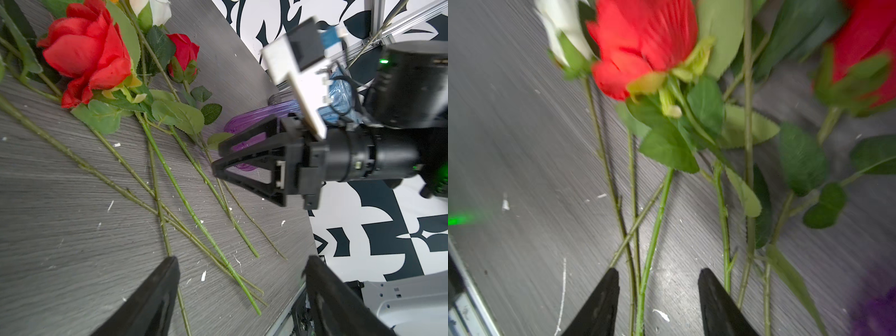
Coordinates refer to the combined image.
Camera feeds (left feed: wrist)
What's the camera's distance to the spot at [175, 170]? Answer in m. A rough figure will do. Format: JSON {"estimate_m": 0.26}
Which of the spot at [155, 218] and the spot at [198, 149] is at the greater distance from the camera? Format: JSON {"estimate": "spot at [198, 149]"}
Camera-to-spot at [190, 264] range? Answer in m. A rough figure will do. Format: JSON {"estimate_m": 0.24}
what depth is the spot at [389, 235] at
Answer in m. A rough figure will do. Format: JSON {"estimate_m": 0.61}
Give the depth of the spot at [116, 159] relative to the camera. Answer in m. A rough figure will do. Format: JSON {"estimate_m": 0.20}
